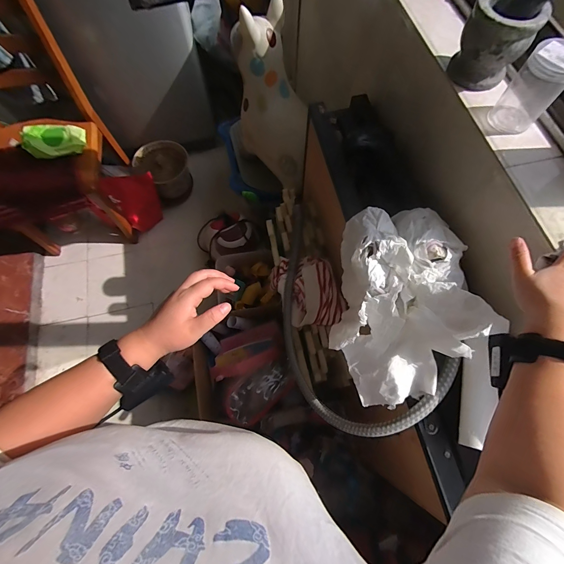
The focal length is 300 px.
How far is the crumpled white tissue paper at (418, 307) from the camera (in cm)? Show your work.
Endpoints: (419, 208), (418, 397)
Physical span ≈ 33.5 cm
Span in pixels = √((419 − 418)² + (397 − 208)²) = 189 px
Depth = focal length × physical span ÷ span in pixels = 300 × 33.5 ÷ 189 = 53.2 cm
